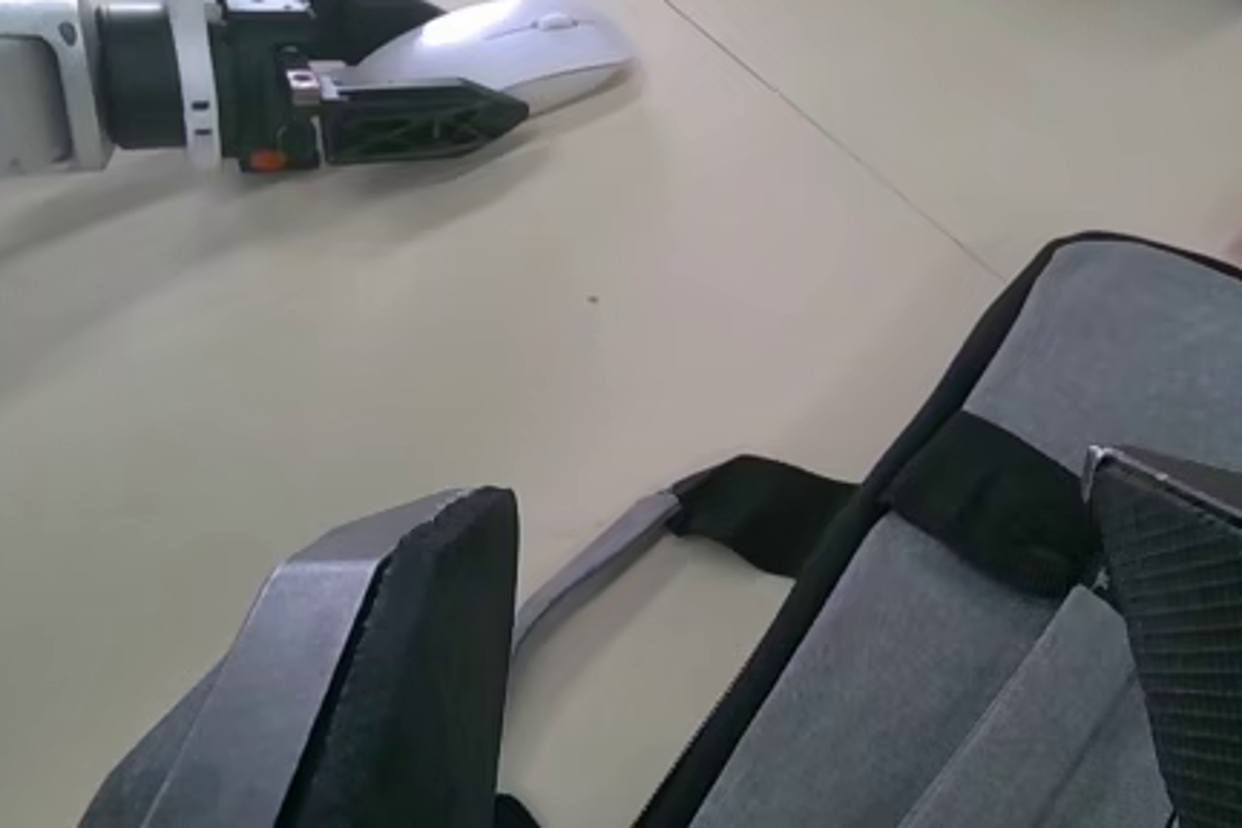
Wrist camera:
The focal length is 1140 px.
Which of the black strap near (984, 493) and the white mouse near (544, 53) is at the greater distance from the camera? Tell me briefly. The white mouse is the farther one.
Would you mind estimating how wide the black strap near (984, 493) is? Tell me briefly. About 4.5 centimetres, judging by the image.
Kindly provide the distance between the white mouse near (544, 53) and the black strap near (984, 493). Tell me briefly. Best guess: 26.7 centimetres.
